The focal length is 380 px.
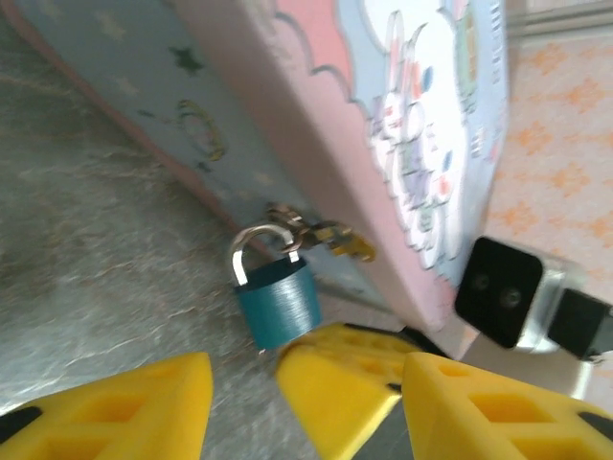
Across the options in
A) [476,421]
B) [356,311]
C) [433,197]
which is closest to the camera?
[476,421]

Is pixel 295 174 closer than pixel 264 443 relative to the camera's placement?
Yes

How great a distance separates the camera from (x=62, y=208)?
10.3cm

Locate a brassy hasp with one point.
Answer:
(335, 240)

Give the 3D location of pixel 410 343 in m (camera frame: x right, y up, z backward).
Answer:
(0.049, -0.051, -0.169)

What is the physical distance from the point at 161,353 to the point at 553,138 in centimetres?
71.3

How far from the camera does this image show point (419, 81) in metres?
0.10

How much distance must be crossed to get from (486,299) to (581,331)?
0.04 meters

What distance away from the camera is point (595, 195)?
1.916 feet

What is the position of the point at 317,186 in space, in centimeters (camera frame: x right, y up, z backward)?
(0.4, 1.1, -9.2)

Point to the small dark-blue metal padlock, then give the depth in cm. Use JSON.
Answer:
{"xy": [280, 309], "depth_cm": 11.6}

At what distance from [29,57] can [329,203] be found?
0.08 metres

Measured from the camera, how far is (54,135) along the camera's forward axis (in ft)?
0.32

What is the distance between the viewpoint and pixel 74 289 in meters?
0.11

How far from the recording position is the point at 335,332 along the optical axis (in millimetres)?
156

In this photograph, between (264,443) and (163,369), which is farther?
(264,443)

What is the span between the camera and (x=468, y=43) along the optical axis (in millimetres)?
125

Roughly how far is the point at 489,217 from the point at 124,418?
699mm

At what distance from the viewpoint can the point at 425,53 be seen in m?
0.10
